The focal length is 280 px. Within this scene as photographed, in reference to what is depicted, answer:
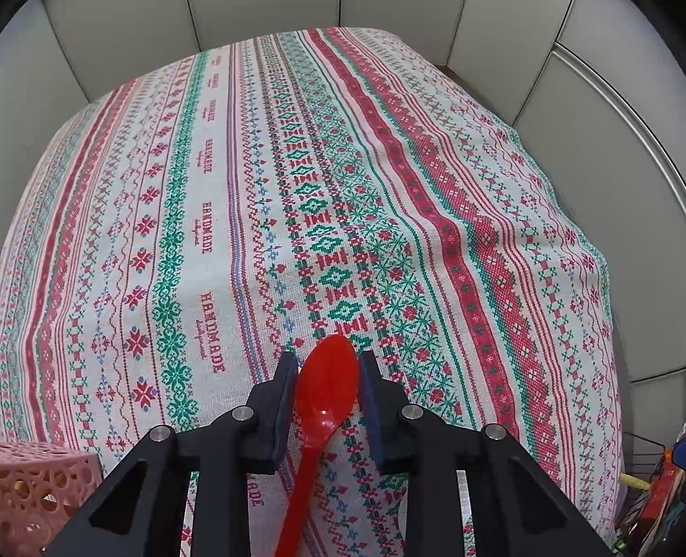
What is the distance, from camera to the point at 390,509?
101mm

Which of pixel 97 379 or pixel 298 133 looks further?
pixel 298 133

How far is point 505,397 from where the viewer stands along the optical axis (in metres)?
0.124

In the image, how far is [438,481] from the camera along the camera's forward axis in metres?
0.051

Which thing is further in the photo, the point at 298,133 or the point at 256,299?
the point at 298,133

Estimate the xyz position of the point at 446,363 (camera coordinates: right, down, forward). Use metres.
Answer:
(0.053, 0.043, 0.130)

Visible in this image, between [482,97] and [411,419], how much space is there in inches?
38.35

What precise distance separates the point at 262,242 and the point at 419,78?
258 millimetres

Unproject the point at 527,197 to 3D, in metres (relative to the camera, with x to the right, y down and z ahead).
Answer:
(0.146, -0.065, 0.179)

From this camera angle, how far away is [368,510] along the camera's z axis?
0.100 meters

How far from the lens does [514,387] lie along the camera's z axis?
0.126 meters

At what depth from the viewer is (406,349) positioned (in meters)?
0.132

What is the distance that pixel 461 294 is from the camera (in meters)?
0.145

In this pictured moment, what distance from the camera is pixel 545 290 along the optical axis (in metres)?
0.149

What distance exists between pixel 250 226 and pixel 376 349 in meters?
0.100

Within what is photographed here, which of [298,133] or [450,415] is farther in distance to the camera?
[298,133]

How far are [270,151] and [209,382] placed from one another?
160mm

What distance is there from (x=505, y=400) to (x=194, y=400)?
0.164 m

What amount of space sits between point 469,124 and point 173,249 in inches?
10.48

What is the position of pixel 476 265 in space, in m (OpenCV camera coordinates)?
(0.079, -0.008, 0.152)

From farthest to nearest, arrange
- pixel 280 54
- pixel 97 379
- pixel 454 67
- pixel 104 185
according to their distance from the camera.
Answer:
pixel 454 67 → pixel 280 54 → pixel 104 185 → pixel 97 379

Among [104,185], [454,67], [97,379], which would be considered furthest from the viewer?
[454,67]

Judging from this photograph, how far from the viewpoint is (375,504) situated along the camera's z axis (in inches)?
4.01
